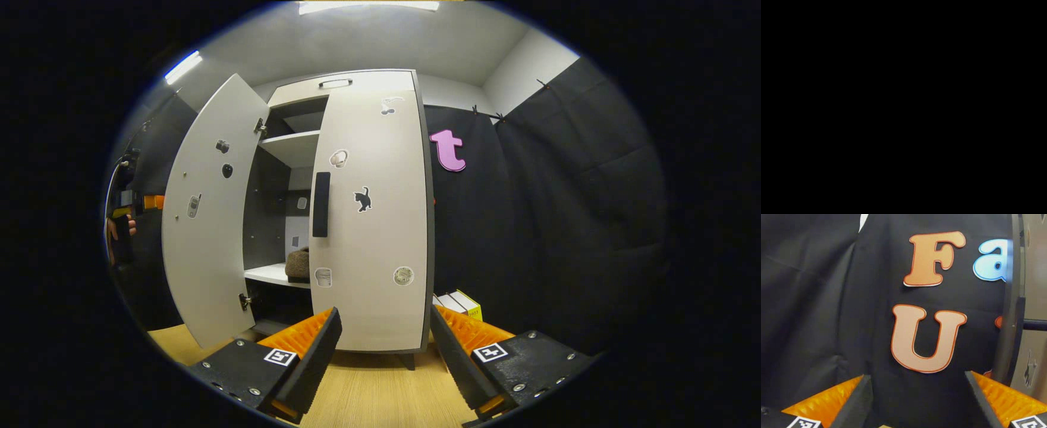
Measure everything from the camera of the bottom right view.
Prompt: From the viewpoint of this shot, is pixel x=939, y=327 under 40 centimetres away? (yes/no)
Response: No.

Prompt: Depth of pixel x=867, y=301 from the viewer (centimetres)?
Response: 93.2 centimetres.

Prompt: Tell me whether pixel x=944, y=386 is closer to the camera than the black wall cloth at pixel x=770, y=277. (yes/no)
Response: No.

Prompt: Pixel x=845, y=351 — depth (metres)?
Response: 0.907 metres, roughly.

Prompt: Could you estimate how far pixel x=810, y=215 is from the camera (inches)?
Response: Its depth is about 24.2 inches.

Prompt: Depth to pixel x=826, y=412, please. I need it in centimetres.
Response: Maybe 10.1 centimetres.

